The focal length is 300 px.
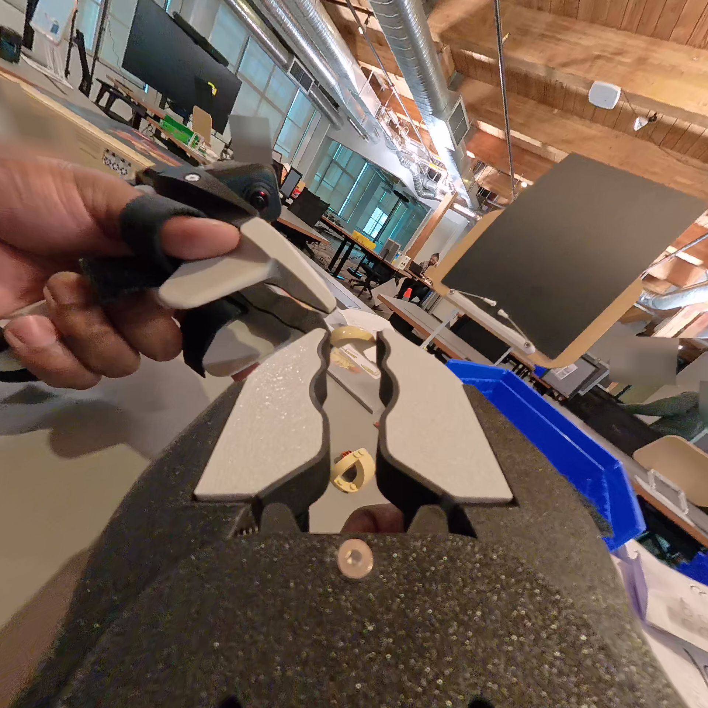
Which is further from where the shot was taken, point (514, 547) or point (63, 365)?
point (63, 365)

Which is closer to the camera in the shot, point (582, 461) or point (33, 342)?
point (33, 342)

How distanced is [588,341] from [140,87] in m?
6.765

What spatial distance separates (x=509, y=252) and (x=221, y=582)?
739mm

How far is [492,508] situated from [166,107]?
6.587 metres

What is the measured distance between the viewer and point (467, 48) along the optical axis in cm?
313.4

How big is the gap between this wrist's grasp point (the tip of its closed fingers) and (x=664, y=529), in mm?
2088

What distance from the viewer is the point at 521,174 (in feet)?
16.235

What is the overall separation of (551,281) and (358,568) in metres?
0.696

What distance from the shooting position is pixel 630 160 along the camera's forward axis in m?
3.409

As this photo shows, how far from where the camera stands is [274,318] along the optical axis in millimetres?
171

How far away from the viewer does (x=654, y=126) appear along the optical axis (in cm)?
311.1

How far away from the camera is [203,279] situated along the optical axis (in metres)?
0.126

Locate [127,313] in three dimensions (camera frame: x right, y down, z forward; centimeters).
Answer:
(-10.7, -1.9, 14.1)

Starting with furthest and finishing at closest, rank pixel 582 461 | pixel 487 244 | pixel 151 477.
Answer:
pixel 487 244
pixel 582 461
pixel 151 477

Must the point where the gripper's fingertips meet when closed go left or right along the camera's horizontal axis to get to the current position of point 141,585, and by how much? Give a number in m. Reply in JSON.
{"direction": "left", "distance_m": 0.035}

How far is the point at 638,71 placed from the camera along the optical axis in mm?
2472

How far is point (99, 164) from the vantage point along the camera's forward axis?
39.0 cm

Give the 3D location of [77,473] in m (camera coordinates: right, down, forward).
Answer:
(-0.136, 0.059, 0.146)

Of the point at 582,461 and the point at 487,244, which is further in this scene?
the point at 487,244

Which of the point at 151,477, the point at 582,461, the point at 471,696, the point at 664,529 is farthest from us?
the point at 664,529

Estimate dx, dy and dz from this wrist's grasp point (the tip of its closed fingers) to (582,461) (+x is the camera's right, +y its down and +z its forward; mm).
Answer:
(364, 180, 328)

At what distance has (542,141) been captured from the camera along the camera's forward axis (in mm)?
3817

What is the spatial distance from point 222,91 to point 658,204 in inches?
215.01

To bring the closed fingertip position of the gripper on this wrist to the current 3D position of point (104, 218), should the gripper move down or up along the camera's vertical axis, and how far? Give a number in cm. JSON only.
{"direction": "up", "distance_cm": 5.0}

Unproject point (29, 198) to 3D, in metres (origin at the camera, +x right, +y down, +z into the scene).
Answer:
(-0.132, -0.063, 0.121)

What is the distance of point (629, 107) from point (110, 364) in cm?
487.9
